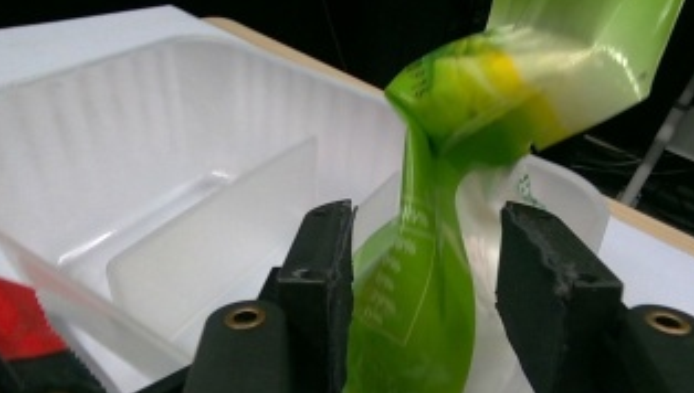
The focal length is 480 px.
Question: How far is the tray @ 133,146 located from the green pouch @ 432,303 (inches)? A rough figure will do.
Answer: Somewhere around 8 inches.

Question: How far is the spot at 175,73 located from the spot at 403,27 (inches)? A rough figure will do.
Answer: Somewhere around 47 inches.

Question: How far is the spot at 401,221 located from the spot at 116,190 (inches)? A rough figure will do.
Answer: Somewhere around 8 inches.

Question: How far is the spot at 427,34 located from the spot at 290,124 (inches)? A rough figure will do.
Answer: Somewhere around 46 inches.

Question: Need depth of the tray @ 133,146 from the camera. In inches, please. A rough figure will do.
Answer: Looks like 10 inches.

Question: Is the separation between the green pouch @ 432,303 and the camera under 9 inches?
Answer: yes

